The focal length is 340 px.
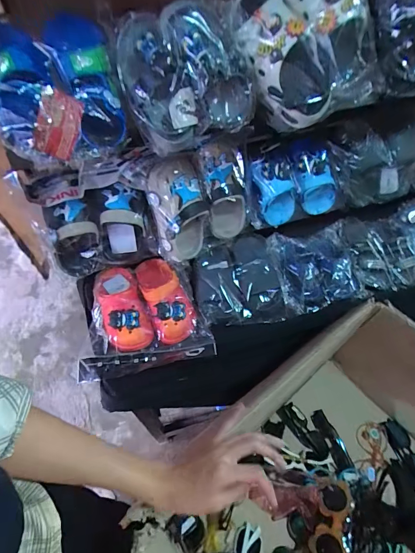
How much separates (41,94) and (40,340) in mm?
1217

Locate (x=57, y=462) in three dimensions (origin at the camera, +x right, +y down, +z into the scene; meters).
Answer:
(-0.155, 0.193, 0.353)

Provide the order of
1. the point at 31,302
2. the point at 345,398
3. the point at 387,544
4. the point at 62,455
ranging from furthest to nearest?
the point at 31,302
the point at 345,398
the point at 387,544
the point at 62,455

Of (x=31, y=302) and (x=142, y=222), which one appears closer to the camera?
(x=142, y=222)

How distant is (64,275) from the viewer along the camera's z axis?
1469 millimetres

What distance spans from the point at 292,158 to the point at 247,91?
208 mm

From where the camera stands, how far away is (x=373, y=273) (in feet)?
2.256

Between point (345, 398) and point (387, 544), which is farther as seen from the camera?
point (345, 398)

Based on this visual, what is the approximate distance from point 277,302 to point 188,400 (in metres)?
0.291

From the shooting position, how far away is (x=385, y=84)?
484 mm

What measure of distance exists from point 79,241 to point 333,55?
455 mm

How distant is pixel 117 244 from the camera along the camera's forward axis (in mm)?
611

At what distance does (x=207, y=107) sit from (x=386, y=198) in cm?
49.1

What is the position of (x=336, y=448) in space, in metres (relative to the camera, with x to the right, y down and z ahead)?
(0.251, 0.334, 0.656)

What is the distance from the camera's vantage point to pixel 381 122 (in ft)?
2.046

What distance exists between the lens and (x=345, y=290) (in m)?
0.643

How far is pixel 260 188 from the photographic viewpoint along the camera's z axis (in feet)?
2.062

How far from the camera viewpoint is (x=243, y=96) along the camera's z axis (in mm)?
425

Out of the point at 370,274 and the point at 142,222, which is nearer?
the point at 142,222

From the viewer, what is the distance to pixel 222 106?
42.1 centimetres

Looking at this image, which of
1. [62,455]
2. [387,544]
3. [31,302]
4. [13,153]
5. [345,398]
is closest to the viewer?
[62,455]

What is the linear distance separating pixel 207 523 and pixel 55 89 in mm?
690

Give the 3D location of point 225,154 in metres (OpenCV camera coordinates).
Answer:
(0.031, -0.209, 0.580)
